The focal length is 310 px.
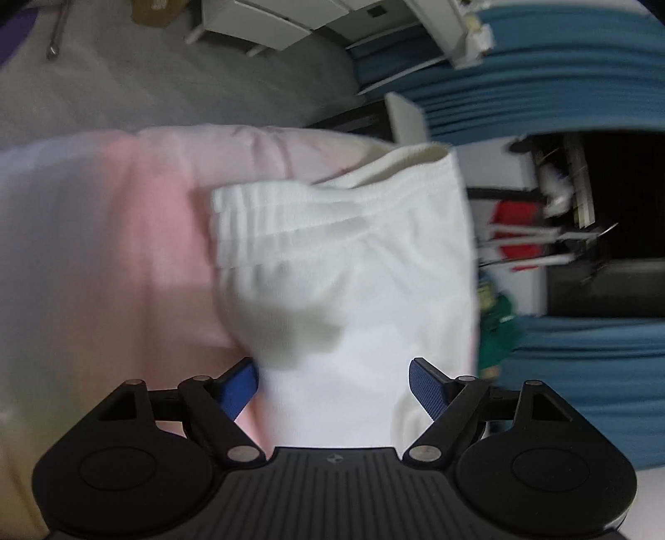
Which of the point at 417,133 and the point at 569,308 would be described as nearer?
the point at 417,133

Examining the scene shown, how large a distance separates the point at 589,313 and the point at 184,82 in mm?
2482

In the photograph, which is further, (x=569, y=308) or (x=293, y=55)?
(x=569, y=308)

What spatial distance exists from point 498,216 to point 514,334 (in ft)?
2.218

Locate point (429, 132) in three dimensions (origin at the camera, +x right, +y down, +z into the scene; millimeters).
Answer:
(573, -956, 1673)

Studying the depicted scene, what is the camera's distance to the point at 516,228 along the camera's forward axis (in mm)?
1140

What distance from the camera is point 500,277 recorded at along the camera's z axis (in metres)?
1.730

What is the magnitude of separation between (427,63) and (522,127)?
0.661 m

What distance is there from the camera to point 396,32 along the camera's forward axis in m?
1.464

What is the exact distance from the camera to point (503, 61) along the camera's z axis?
1.257 m

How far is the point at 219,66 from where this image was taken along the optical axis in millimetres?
922

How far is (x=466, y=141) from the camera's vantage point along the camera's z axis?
1.582 meters

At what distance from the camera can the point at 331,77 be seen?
151.0 centimetres

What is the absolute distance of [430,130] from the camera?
65.57 inches

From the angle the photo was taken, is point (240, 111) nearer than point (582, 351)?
Yes

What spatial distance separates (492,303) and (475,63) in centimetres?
139.2

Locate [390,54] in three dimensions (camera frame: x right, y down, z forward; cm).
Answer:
(35.9, -153.2, 158.9)
